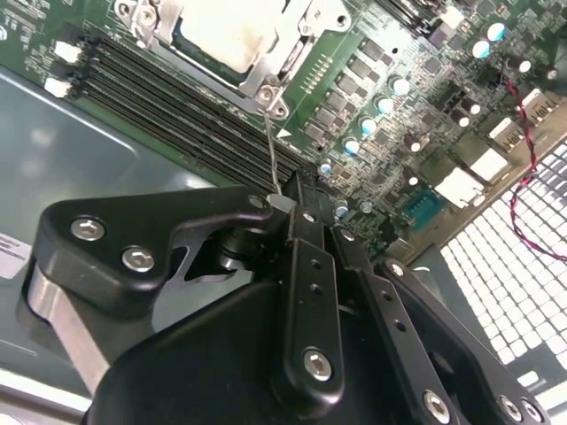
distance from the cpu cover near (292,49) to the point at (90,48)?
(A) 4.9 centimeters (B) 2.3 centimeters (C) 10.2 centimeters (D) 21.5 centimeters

(C)

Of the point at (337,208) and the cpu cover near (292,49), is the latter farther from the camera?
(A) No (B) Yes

(A)

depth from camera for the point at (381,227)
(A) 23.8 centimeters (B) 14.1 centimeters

(A)

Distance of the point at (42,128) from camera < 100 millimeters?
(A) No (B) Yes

(A)

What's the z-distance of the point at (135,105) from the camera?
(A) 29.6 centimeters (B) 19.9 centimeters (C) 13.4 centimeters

(B)

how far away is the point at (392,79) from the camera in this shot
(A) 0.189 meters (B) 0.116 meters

(A)

